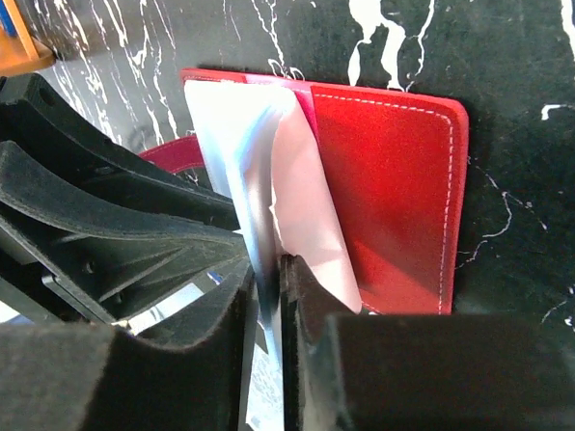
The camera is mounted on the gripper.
<question>What's the depth of the red cover at (396, 186) in this frame, in mm?</question>
<answer>131</answer>
<question>Compute the depth of the surface at (253, 79) in camera coordinates. Give it in mm.</question>
<answer>167</answer>
<question>Give me the range from the camera to the surface at (204, 34). Give it in mm.</question>
<answer>182</answer>
<question>Tell me which of the surface at (36, 319) and the surface at (522, 21) sits nearer to the lens.</question>
<answer>surface at (522, 21)</answer>
<question>Estimate depth: the surface at (47, 205). Give it in mm.</question>
<answer>131</answer>
